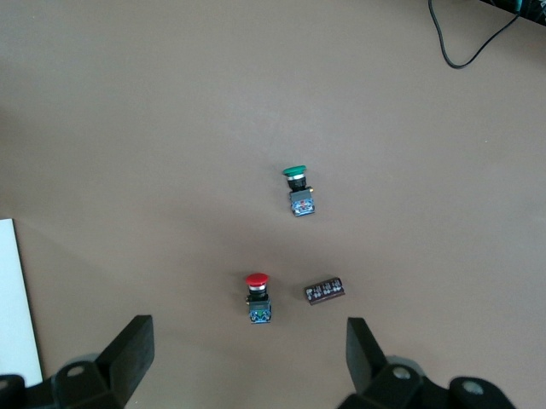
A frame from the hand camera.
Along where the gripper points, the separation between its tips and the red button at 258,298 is 36.9 centimetres.
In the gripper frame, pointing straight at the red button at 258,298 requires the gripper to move down.
